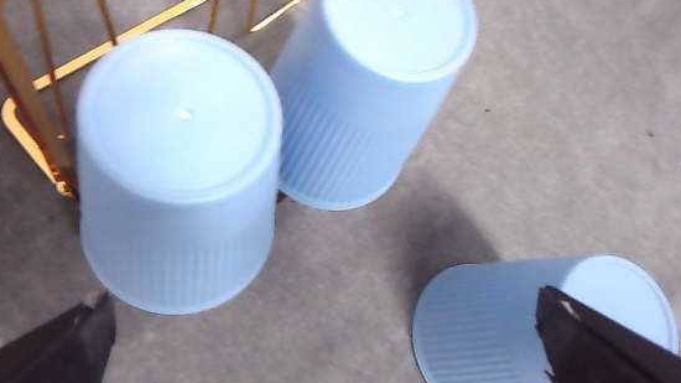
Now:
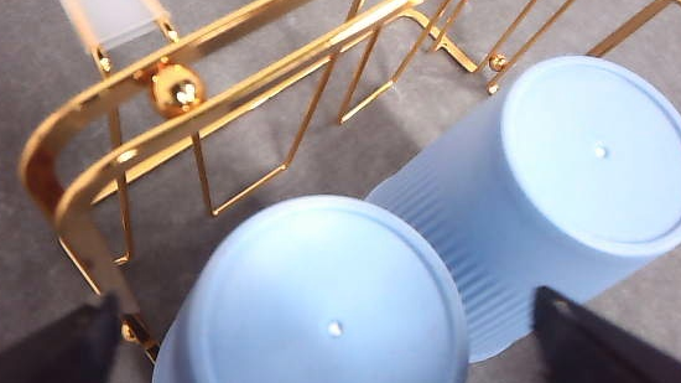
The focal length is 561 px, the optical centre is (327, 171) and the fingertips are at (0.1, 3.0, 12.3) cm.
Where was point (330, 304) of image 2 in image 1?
[184, 99]
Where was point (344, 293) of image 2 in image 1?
[195, 93]
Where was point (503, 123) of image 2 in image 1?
out of view
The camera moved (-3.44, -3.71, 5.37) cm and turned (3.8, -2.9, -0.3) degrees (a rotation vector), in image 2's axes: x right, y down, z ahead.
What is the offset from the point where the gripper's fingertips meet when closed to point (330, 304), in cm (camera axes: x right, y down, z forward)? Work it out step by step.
Same point in image 1: (184, 99)
Lens distortion: small
Corrected for the turn = (184, 99) rotated by (-3.8, 2.9, 0.3) degrees = (215, 137)
Parallax in y = 137 - 304 = -167 px
Pixels from centre = 137 - 171 = -34 px
Depth = (focal length * move down - pixels from centre * move ahead) / parallax = (561 * (-3.71) - (-34) * 5.37) / (-167) = (-2081.31 - (-182.58)) / (-167) = -1898.73 / (-167) = 11.4 cm
Right of the camera = (x - centre x) * depth / focal length = (330 - 327) * 11.4 / 561 = 0.1 cm
Down from the camera = (y - centre y) * depth / focal length = (304 - 171) * 11.4 / 561 = 2.7 cm
Offset = (right, down, depth) - fingertips = (0.1, 2.7, 11.4) - (0.1, 3.0, 12.3) = (0.0, -0.3, -0.9) cm
If I closed now, would that point be between the fingertips? yes
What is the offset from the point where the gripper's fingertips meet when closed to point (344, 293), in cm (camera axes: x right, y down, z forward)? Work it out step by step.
Same point in image 1: (195, 93)
Lens distortion: small
Corrected for the turn = (195, 93) rotated by (-3.8, 2.9, 0.3) degrees = (226, 131)
Parallax in y = 131 - 293 = -162 px
Pixels from centre = 131 - 171 = -40 px
Depth = (focal length * move down - pixels from centre * move ahead) / parallax = (561 * (-3.71) - (-40) * 5.37) / (-162) = (-2081.31 - (-214.8)) / (-162) = -1866.51 / (-162) = 11.5 cm
Right of the camera = (x - centre x) * depth / focal length = (344 - 327) * 11.5 / 561 = 0.3 cm
Down from the camera = (y - centre y) * depth / focal length = (293 - 171) * 11.5 / 561 = 2.5 cm
Offset = (right, down, depth) - fingertips = (0.3, 2.5, 11.5) - (0.1, 3.0, 12.3) = (0.2, -0.5, -0.8) cm
If I closed now, would that point be between the fingertips? yes
